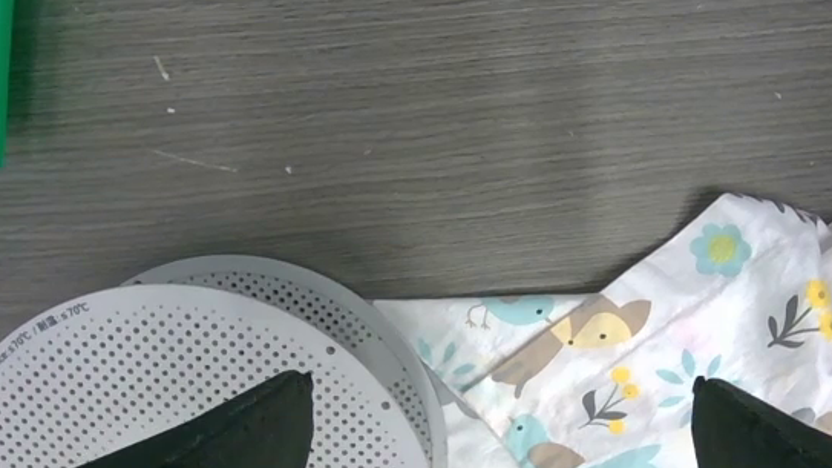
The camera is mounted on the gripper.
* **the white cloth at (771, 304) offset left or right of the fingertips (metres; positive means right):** 0.119
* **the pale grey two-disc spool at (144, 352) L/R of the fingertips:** left
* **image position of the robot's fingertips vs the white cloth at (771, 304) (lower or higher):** lower
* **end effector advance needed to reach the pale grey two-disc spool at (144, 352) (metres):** 0.065
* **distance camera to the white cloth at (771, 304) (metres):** 0.295
